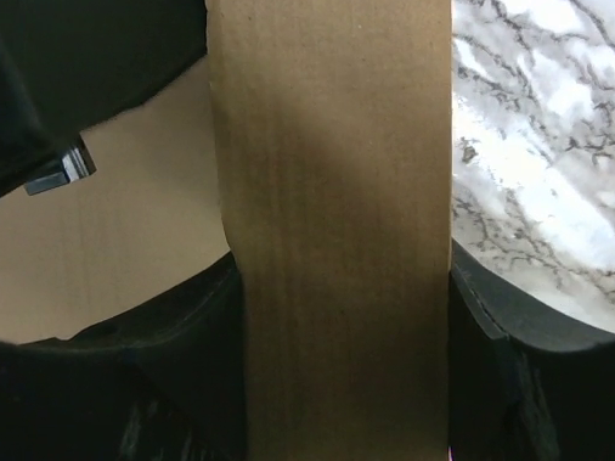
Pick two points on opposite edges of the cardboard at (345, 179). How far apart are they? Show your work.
Actual span ≈ 4.9 cm
Edge pixels: (220, 196), (450, 166)
Apparent span = √((450 - 220)² + (196 - 166)²) = 232 px
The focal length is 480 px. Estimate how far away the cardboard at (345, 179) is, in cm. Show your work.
Distance from the camera = focal length × actual span / apparent span = 480 × 4.9 / 232 = 10.1 cm
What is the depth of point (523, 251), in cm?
20.5
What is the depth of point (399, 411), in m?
0.11
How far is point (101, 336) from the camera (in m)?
0.07
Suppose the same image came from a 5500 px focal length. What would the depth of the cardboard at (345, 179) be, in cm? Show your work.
Distance from the camera = focal length × actual span / apparent span = 5500 × 4.9 / 232 = 116.2 cm
